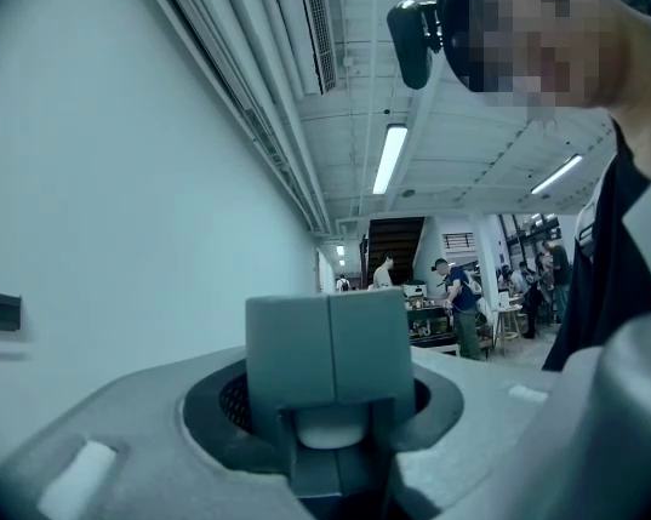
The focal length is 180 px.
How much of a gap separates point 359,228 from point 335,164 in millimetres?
1904

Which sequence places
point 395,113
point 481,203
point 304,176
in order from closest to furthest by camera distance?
point 395,113 < point 304,176 < point 481,203

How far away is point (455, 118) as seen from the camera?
1.44m

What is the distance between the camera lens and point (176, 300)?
0.76 meters

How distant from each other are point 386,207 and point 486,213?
252.5cm

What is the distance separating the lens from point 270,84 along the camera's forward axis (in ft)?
3.35

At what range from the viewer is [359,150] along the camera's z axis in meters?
2.06

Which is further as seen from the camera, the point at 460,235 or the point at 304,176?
the point at 460,235

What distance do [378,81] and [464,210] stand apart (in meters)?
3.32

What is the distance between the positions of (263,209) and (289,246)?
2.887ft

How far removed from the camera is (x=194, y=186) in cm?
88.9

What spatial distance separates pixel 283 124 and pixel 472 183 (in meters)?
3.06

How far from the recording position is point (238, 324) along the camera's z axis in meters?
1.27

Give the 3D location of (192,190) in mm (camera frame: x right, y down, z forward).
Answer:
(-774, -392, 876)

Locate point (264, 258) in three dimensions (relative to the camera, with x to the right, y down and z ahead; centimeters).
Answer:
(-62.4, -0.9, 183.0)

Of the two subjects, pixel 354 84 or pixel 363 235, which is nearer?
pixel 354 84

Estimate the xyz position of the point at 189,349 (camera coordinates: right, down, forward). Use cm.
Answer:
(-71.4, 48.6, 79.2)

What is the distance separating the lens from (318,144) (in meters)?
1.96

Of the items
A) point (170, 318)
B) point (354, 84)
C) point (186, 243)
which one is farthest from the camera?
point (354, 84)

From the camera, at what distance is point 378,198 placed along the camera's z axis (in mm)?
3187

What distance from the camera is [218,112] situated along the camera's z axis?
1010 mm

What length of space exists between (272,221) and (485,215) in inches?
179.39

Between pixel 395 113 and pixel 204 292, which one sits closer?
pixel 204 292
